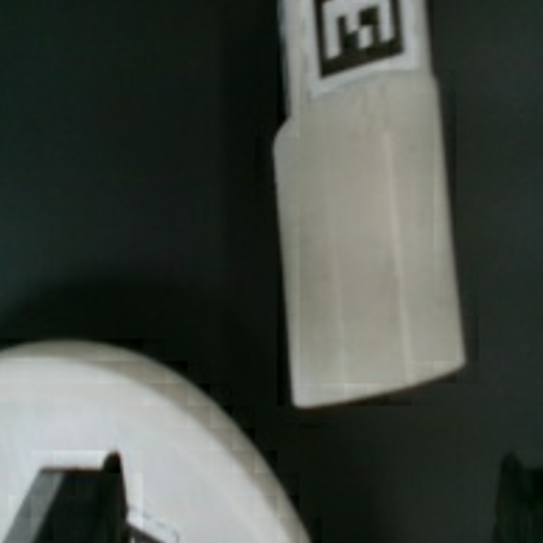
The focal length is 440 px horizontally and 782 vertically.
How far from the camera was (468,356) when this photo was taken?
0.467 ft

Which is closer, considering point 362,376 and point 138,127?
point 362,376

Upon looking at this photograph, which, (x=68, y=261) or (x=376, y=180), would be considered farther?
(x=68, y=261)

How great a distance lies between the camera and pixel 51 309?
142 mm

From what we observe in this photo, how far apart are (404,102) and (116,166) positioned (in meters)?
0.089

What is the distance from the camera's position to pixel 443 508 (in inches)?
5.61

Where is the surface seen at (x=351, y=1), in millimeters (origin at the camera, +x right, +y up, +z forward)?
(19, 36, 105)

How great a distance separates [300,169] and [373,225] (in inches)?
0.73

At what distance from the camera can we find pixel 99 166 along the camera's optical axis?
5.56 inches

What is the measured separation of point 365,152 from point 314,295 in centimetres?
2.2

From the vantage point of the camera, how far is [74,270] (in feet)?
0.464

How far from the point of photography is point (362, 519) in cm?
14.3

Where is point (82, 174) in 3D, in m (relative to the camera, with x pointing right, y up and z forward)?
(-0.060, 0.017, 0.141)

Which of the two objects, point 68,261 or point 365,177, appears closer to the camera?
point 365,177

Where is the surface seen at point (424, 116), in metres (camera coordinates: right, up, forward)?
(0.036, 0.021, 0.104)

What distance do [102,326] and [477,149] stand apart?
12.5 centimetres

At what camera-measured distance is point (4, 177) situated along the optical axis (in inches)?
5.56

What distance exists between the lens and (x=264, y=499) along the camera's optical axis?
0.437 feet

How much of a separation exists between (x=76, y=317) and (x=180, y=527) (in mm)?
50

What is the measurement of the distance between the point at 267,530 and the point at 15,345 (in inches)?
3.35

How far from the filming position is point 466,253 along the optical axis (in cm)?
14.2
